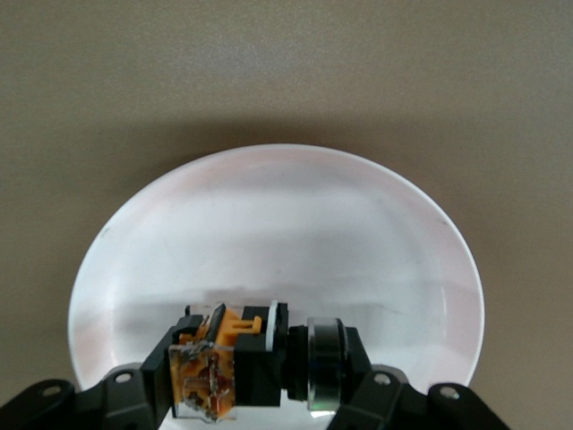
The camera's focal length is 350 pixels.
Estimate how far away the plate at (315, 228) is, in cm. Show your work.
Actual span ≈ 16.0 cm
Edge pixels: (82, 265), (476, 268)
Span in pixels = √((476 − 82)² + (268 − 265)²) = 394 px
Depth = focal length × actual span ÷ span in pixels = 350 × 16.0 ÷ 394 = 14.2 cm
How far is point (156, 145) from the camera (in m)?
0.134
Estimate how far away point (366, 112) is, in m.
0.135
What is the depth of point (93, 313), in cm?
14.9
